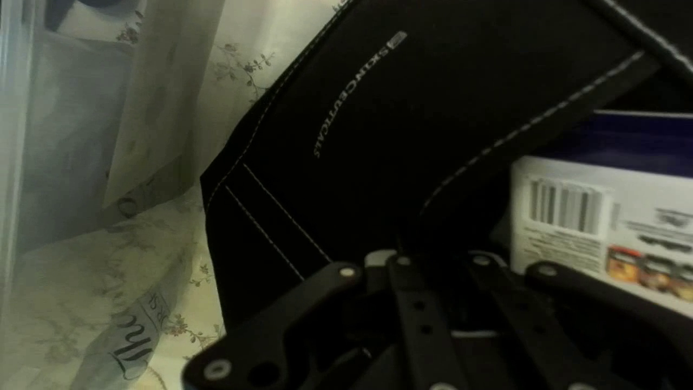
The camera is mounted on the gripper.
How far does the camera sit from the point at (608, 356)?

10.8 centimetres, roughly.

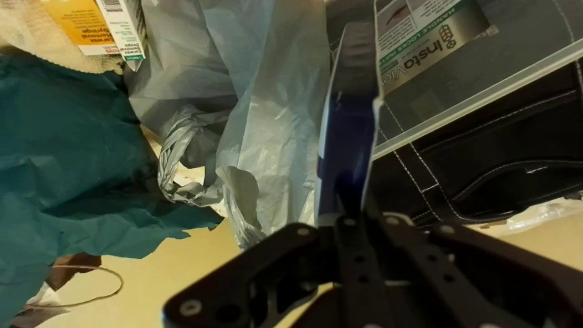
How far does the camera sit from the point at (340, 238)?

11.4 centimetres, roughly.

